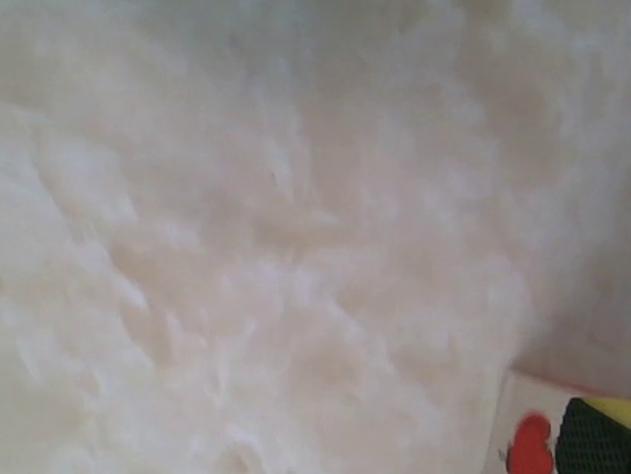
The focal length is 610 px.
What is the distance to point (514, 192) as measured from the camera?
0.965 feet

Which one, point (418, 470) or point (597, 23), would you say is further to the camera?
point (597, 23)

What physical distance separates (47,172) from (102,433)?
4.08 inches

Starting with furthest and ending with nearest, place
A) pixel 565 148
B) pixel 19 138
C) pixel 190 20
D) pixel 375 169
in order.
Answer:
pixel 565 148, pixel 375 169, pixel 190 20, pixel 19 138

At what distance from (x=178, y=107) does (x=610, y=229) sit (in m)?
0.217

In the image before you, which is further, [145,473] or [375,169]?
[375,169]

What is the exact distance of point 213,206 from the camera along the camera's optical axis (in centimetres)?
24.8

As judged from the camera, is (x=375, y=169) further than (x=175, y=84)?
Yes

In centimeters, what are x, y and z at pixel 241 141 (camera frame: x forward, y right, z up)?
(25.2, -3.1, 4.0)

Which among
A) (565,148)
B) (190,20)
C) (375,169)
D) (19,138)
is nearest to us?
(19,138)

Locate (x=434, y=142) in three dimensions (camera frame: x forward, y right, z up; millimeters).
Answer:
(281, 54, 43)

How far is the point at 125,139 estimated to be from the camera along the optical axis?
9.31 inches

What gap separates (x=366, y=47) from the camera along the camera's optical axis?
0.271m

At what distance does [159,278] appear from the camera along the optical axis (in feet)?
0.789

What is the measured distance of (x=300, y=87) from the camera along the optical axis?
0.260 m

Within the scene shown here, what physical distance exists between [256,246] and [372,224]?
0.053m

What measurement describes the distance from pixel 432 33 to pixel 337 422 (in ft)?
0.588

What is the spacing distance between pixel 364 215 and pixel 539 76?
114mm

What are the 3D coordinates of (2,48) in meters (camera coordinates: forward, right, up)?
(0.221, -0.122, 0.073)

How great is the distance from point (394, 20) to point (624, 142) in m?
0.134

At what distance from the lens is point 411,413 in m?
0.275

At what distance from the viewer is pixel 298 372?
0.259m

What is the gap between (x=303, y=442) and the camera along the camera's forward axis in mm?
259
